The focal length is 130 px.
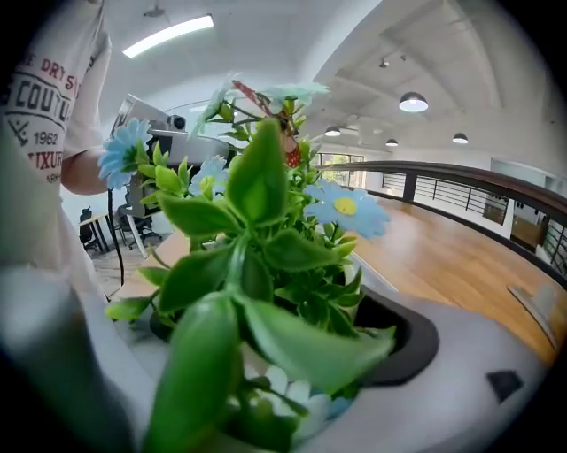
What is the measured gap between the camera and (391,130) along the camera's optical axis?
3884 millimetres

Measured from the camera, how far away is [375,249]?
0.241 m

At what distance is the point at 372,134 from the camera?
4140 millimetres

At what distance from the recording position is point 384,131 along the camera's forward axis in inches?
156.00

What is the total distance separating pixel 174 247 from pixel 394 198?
110.1cm

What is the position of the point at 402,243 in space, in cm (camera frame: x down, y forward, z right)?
(4.5, 24.3, 26.3)

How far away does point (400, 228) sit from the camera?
1.014 feet

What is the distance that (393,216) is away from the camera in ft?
1.301

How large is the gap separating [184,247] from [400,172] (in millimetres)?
1054

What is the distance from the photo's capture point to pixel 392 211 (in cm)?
43.9

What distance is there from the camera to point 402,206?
503 mm

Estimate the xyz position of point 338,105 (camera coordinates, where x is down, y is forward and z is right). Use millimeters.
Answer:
(-3977, 3476, 1805)
